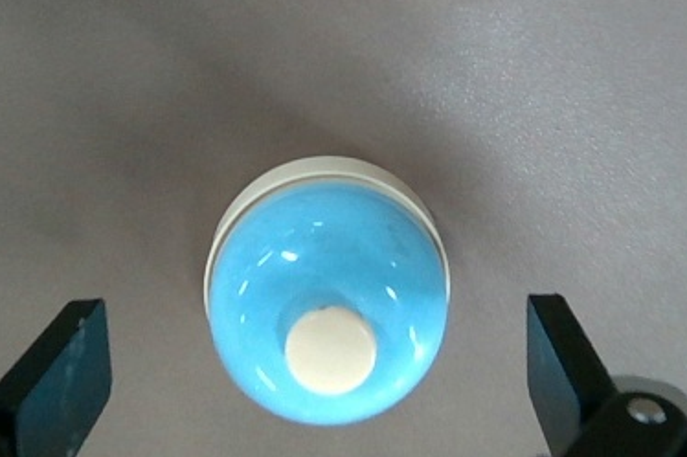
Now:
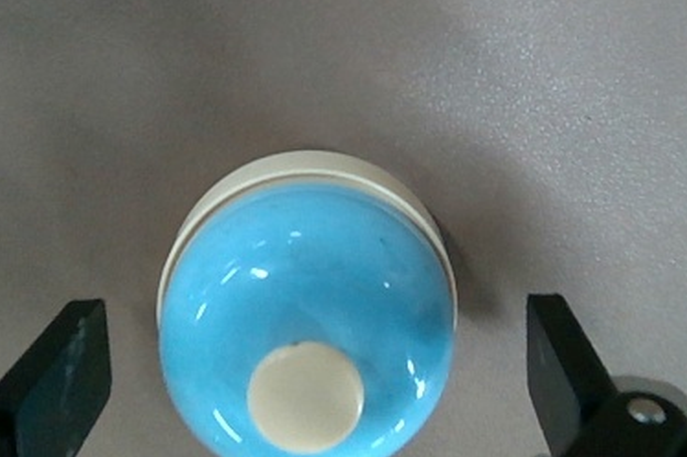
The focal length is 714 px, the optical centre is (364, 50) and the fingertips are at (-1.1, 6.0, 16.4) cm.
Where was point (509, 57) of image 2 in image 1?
[492, 79]
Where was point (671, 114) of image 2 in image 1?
[626, 125]
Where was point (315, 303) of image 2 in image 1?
[337, 277]
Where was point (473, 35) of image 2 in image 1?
[462, 61]
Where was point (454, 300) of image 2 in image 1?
[447, 276]
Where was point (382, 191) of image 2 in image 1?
[386, 187]
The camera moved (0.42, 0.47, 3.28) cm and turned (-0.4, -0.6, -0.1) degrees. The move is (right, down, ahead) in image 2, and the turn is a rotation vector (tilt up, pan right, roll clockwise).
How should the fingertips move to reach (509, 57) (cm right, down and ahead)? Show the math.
Same point in image 1: (492, 79)
Lens distortion: small
Without the rotation = (492, 79) rotated by (0.4, 0.6, 0.1) degrees = (500, 74)
Disparity in y = 74 - 57 = 17 px
Pixels from centre = 74 - 50 = 24 px
Depth = (focal length × move down - pixels from centre × move ahead) / disparity = (714 × 0.47 - 24 × 3.28) / 17 = (335.58 - 78.72) / 17 = 256.86 / 17 = 15.1 cm
Right of the camera = (x - centre x) × depth / focal length = (509 - 364) × 15.1 / 714 = 3.1 cm
Down from the camera = (y - centre y) × depth / focal length = (57 - 50) × 15.1 / 714 = 0.1 cm
Offset = (right, down, depth) - fingertips = (3.1, 0.1, 15.1) - (-1.1, 6.0, 16.4) = (4.2, -5.9, -1.3) cm
Would the fingertips close on that exact spot? no
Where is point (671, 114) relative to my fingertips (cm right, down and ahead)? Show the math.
Same point in image 1: (626, 125)
Lens distortion: small
Without the rotation = (626, 125) rotated by (0.4, 0.6, 0.1) degrees = (634, 121)
Disparity in x = 634 - 671 = -37 px
Pixels from centre = 634 - 364 = 270 px
Depth = (focal length × move right - pixels from centre × move ahead) / disparity = (714 × 0.42 - 270 × 3.28) / (-37) = (299.88 - 885.6) / (-37) = -585.72 / (-37) = 15.8 cm
Right of the camera = (x - centre x) × depth / focal length = (671 - 364) × 15.8 / 714 = 6.8 cm
Down from the camera = (y - centre y) × depth / focal length = (114 - 50) × 15.8 / 714 = 1.4 cm
Offset = (right, down, depth) - fingertips = (6.8, 1.4, 15.8) - (-1.1, 6.0, 16.4) = (7.9, -4.6, -0.6) cm
Would the fingertips close on that exact spot? no
